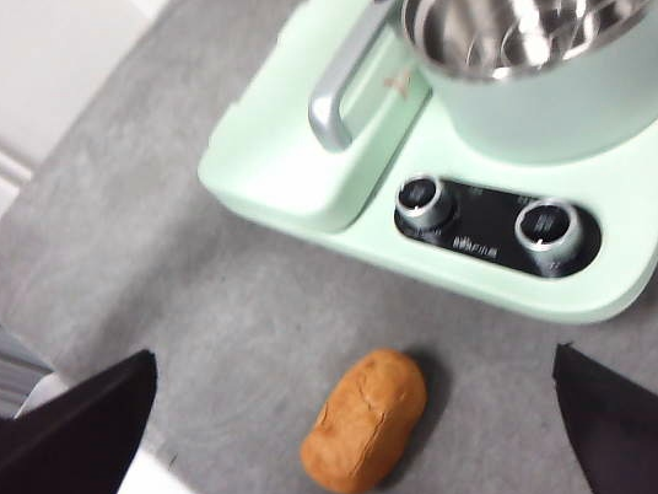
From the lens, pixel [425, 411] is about 14.3 in away.
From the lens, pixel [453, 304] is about 15.3 in away.
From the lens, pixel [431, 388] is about 14.5 in away.
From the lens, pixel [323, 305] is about 17.6 in away.
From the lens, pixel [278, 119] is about 17.4 in away.
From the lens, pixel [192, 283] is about 21.3 in away.
